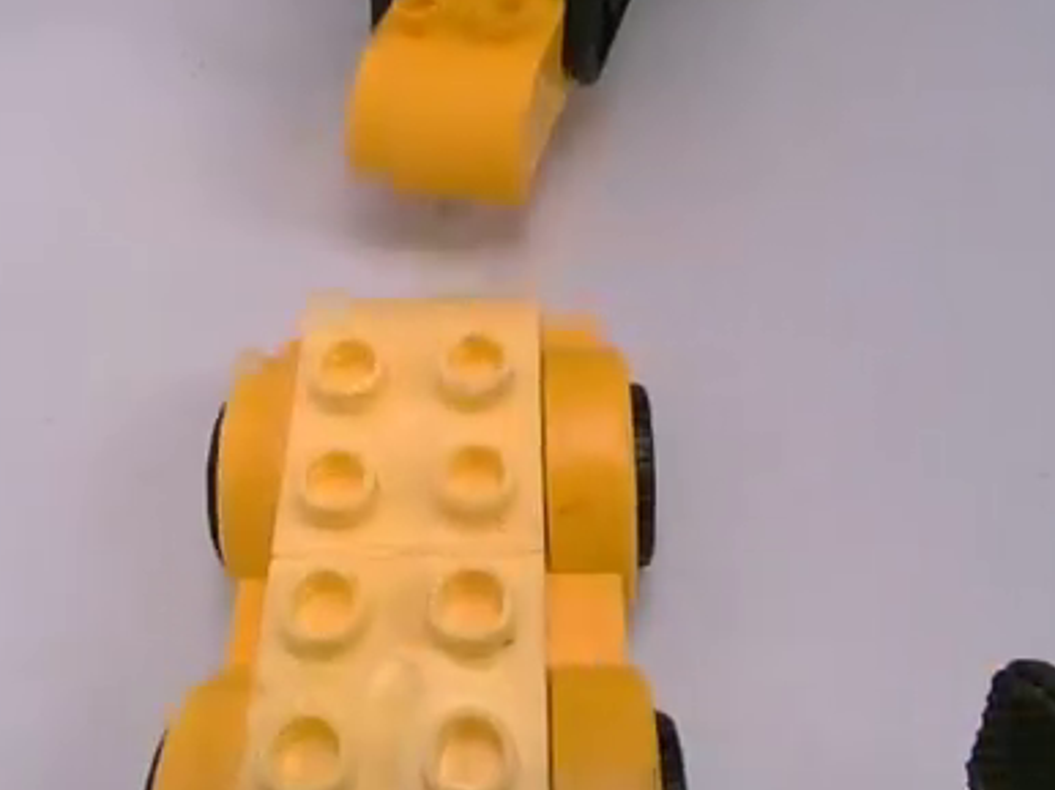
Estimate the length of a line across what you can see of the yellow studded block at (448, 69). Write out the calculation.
Physical size ~ 3.6 cm
Edge pixels: (364, 59), (565, 83)
Size in the image = sqrt((565 - 364)**2 + (83 - 59)**2) = 202 px
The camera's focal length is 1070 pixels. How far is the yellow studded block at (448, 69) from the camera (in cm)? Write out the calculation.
Distance = focal length * physical size / size in the image = 1070 * 3.6 / 202 = 19.1 cm
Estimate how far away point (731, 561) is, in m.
0.16
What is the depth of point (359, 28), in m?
0.24
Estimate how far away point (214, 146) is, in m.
0.22
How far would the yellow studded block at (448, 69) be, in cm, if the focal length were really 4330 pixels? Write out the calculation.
Distance = focal length * physical size / size in the image = 4330 * 3.6 / 202 = 77.2 cm
